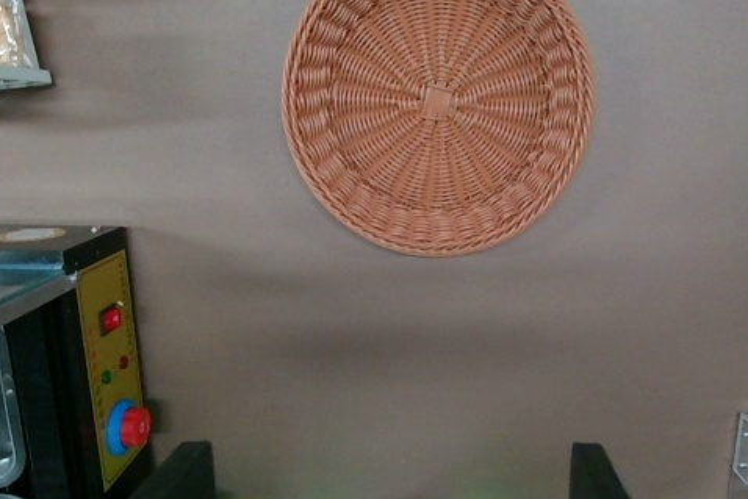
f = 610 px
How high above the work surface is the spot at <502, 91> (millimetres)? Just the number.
16

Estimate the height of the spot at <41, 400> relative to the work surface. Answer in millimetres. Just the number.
127

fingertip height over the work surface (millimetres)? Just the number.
498

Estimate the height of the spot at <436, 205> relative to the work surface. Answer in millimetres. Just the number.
16

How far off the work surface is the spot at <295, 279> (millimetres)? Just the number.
0

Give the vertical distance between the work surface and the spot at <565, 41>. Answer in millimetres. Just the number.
47

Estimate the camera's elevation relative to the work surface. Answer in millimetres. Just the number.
643

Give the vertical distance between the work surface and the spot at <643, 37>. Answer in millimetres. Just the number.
0

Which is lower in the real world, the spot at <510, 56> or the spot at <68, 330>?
spot at <510, 56>

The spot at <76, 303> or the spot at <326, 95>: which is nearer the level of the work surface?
spot at <326, 95>

